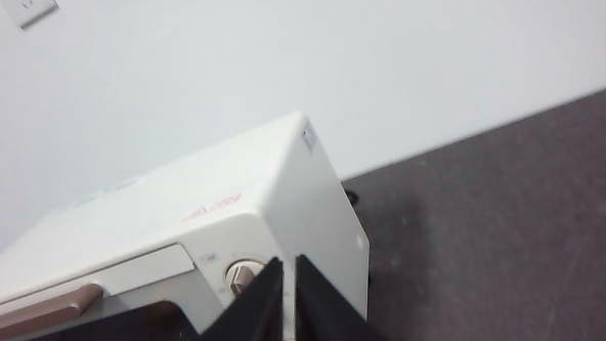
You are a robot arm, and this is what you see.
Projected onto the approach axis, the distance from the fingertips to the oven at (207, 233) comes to 0.16 metres.
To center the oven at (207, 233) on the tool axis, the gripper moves 0.05 metres left and 0.08 metres down.
